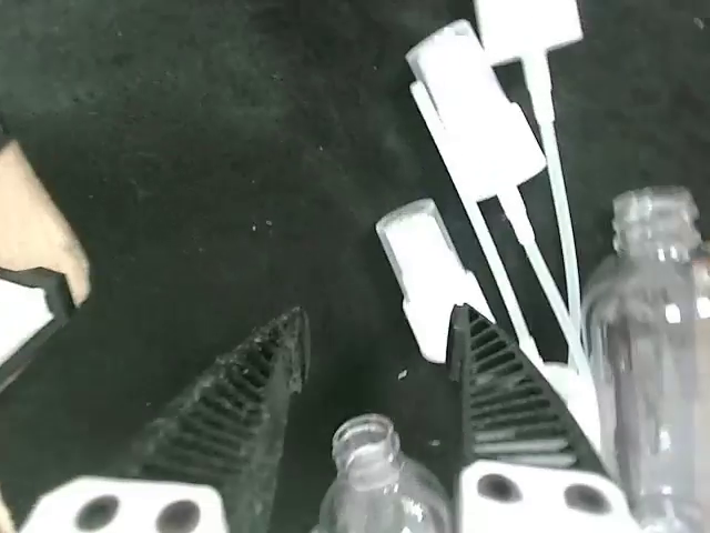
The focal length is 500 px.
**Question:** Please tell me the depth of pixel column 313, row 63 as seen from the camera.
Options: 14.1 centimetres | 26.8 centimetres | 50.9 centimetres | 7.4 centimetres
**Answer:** 14.1 centimetres

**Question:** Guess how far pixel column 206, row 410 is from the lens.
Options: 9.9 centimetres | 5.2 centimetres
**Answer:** 9.9 centimetres

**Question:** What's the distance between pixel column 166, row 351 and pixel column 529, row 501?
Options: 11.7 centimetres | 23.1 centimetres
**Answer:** 11.7 centimetres

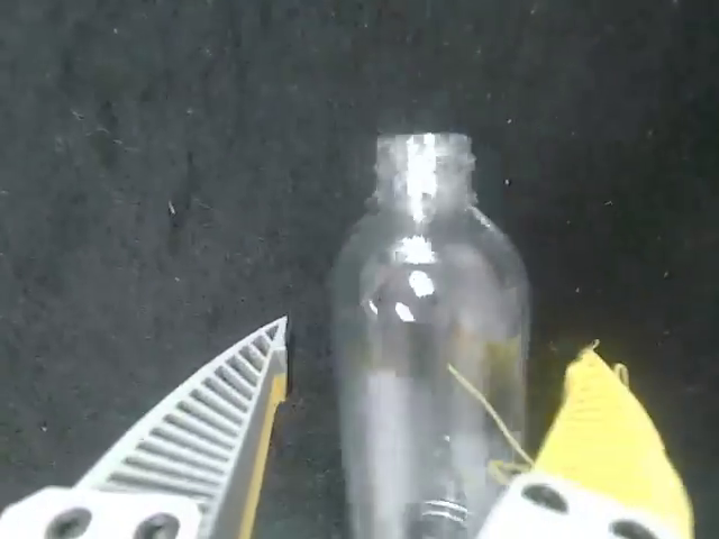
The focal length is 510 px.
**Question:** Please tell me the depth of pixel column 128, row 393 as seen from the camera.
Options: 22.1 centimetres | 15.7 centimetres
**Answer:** 15.7 centimetres

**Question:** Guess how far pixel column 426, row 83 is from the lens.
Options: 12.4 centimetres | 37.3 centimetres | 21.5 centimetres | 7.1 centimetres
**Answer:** 12.4 centimetres

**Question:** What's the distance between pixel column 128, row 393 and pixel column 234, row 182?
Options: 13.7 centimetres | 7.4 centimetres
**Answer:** 7.4 centimetres

